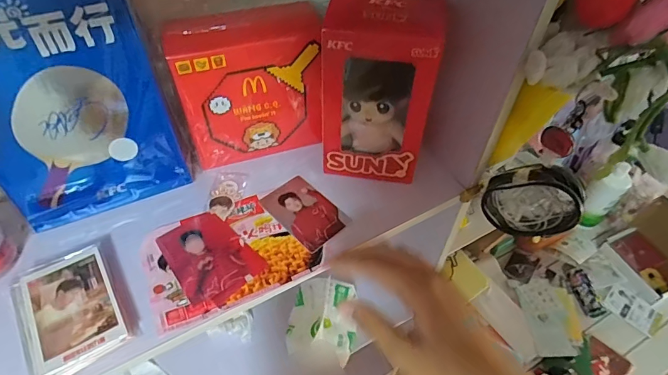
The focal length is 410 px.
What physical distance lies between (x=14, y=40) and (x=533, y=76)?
40.7cm

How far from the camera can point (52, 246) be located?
0.409 m

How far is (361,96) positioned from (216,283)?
307 millimetres

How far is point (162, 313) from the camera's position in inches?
14.48

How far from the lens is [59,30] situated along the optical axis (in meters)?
0.327

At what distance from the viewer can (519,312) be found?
799mm

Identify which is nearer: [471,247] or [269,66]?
[269,66]

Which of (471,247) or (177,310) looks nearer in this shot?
(177,310)

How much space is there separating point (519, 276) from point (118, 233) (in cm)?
75.9

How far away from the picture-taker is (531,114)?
0.377 meters

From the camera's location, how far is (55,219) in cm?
41.4

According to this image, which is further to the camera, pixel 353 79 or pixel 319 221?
pixel 353 79

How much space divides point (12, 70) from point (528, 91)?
0.431 metres

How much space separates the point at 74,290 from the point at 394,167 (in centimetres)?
33.0

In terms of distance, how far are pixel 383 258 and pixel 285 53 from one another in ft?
0.731

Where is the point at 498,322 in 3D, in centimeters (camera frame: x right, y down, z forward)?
(31.3, 25.7, 78.6)

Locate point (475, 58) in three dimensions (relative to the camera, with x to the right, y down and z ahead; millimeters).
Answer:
(135, -124, 394)

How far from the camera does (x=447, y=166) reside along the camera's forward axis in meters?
0.481

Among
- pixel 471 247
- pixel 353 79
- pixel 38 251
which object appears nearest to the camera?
pixel 38 251

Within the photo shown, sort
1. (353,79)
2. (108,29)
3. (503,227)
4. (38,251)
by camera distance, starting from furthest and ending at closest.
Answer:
(353,79) → (503,227) → (38,251) → (108,29)

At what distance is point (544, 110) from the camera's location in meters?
0.366

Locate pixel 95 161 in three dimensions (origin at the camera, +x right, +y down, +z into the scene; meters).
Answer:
(-0.231, -0.025, 0.398)

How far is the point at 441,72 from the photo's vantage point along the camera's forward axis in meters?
0.439
